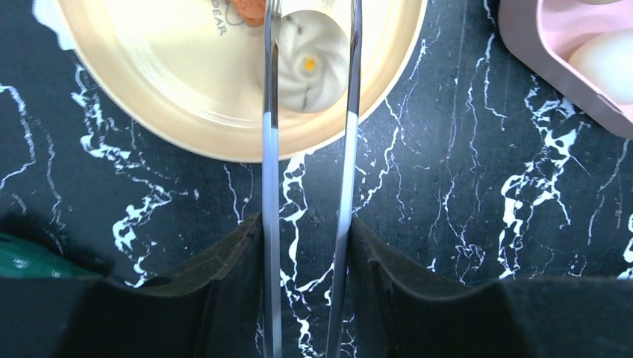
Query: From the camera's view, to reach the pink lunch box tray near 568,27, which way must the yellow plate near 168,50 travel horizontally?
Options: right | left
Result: right
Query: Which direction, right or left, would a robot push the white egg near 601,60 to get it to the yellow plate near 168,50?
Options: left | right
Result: left
